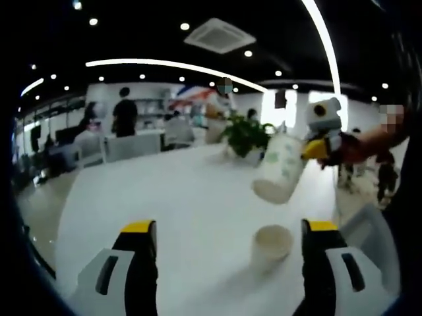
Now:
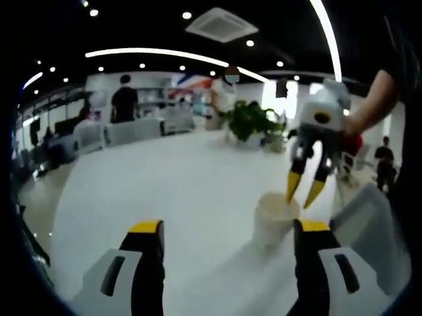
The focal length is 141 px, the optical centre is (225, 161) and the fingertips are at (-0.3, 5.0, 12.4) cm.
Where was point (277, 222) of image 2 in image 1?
[270, 257]
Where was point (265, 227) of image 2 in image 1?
[260, 258]
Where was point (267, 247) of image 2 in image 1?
[263, 273]
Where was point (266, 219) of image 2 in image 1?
[261, 252]
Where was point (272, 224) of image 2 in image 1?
[266, 256]
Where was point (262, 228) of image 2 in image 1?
[258, 258]
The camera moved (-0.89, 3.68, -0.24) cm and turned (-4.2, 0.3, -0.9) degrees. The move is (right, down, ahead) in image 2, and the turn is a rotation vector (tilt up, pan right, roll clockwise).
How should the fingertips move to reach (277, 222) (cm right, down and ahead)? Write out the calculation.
Same point in image 1: (270, 257)
Lens distortion: too large to triangulate
Estimated depth: about 18.0 cm
Right of the camera: about 7.4 cm
Down from the camera: about 8.7 cm
From the fingertips = (right, down, depth) - fingertips = (7.4, 8.7, 18.0) - (-0.3, 5.0, 12.4) = (7.7, 3.7, 5.6) cm
If I closed now, would that point be between the fingertips? no
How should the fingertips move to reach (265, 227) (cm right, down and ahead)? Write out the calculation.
Same point in image 1: (260, 258)
Lens distortion: too large to triangulate
Estimated depth: about 19.4 cm
Right of the camera: about 6.1 cm
Down from the camera: about 10.2 cm
From the fingertips = (right, down, depth) - fingertips = (6.1, 10.2, 19.4) - (-0.3, 5.0, 12.4) = (6.4, 5.2, 7.0) cm
If I closed now, would that point be between the fingertips? no
